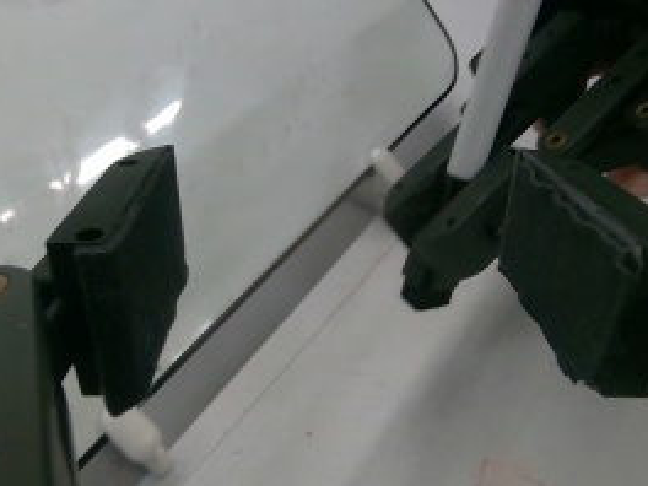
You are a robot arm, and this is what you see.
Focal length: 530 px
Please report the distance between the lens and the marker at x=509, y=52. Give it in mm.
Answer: 141 millimeters
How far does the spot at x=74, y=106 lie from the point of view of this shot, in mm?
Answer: 195 millimeters
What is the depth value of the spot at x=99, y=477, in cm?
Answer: 20.0 centimeters
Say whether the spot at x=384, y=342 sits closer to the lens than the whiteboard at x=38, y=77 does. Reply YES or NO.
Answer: NO
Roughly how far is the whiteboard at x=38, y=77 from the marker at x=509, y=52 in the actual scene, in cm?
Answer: 16.1 centimeters
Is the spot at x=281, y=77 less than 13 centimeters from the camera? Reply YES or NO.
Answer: NO
